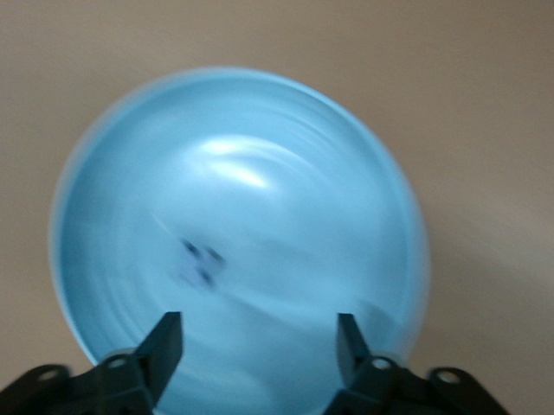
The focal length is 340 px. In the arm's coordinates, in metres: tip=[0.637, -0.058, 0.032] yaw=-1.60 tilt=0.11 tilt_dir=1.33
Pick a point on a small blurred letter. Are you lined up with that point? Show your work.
Small blurred letter: pixel (199, 264)
Spot straight below the gripper: (267, 314)
Gap right in the picture ≈ -0.040 m
Gap up in the picture ≈ 0.030 m
Picture right, in the arm's axes = (cos(yaw), sin(yaw)) = (cos(-1.60), sin(-1.60)) = (-0.029, -1.000)
Picture up, in the arm's axes = (-sin(yaw), cos(yaw)) = (1.000, -0.029)
Move = gap right * picture right + gap up * picture up = -0.040 * (-0.029, -1.000) + 0.030 * (1.000, -0.029) = (0.031, 0.039) m
New position = tip + move = (0.637, -0.058) + (0.031, 0.039) = (0.668, -0.019) m
Length of the move = sqrt(0.031^2 + 0.039^2) = 0.050 m
Lined up (within 0.02 m)? 0.050 >= 0.02, so no
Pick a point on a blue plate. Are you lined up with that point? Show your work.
Blue plate: pixel (260, 130)
Spot straight below the gripper: (267, 314)
Gap right in the picture ≈ -0.001 m
Gap up in the picture ≈ 0.105 m
Picture right, in the arm's axes = (cos(yaw), sin(yaw)) = (cos(-1.60), sin(-1.60)) = (-0.029, -1.000)
Picture up, in the arm's axes = (-sin(yaw), cos(yaw)) = (1.000, -0.029)
Move = gap right * picture right + gap up * picture up = -0.001 * (-0.029, -1.000) + 0.105 * (1.000, -0.029) = (0.105, -0.002) m
New position = tip + move = (0.637, -0.058) + (0.105, -0.002) = (0.742, -0.060) m
Length of the move = sqrt(0.105^2 + (-0.002)^2) = 0.105 m
Lined up (within 0.02 m)? 0.105 >= 0.02, so no
